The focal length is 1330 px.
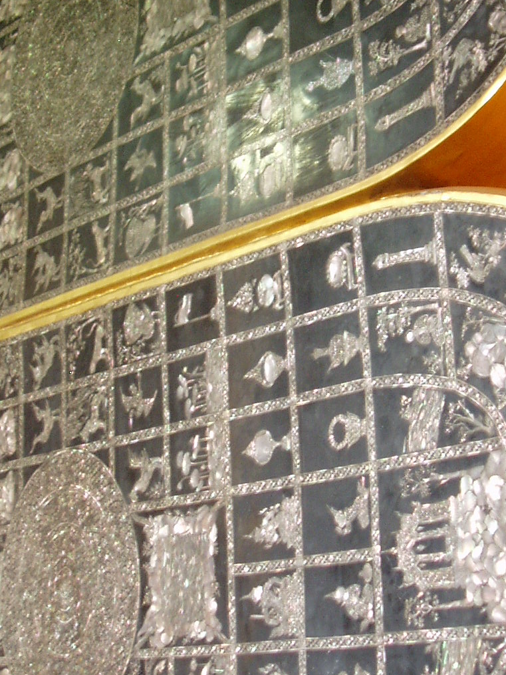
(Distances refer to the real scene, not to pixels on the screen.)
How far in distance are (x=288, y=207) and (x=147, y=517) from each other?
733 millimetres

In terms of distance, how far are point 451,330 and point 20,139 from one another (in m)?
1.75

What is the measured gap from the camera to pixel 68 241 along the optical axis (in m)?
3.35

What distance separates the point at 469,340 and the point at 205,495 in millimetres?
734

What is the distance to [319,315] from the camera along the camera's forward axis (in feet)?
8.27

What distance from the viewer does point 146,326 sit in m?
2.98

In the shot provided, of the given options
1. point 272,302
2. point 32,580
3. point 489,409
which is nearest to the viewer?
point 489,409

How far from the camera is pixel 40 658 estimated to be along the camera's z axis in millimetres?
3150

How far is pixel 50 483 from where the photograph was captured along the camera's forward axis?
3.23m

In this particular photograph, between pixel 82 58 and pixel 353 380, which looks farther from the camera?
pixel 82 58

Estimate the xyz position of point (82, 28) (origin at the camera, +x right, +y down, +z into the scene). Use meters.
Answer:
(-0.45, -0.80, 3.41)

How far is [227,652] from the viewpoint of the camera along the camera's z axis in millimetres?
2591

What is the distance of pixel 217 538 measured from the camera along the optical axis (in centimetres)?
266

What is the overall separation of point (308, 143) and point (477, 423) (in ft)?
2.46

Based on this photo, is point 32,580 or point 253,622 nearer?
point 253,622

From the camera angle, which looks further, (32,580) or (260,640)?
(32,580)

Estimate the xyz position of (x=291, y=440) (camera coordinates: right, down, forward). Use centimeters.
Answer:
(7, 19, 253)

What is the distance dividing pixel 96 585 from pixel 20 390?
646 millimetres

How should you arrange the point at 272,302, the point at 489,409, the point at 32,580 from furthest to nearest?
the point at 32,580 > the point at 272,302 > the point at 489,409

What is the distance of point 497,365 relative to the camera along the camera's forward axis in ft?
7.09

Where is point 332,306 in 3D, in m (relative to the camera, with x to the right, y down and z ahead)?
(0.15, -0.06, 2.50)

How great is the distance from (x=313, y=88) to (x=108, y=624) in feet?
4.00

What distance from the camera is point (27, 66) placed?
3628mm
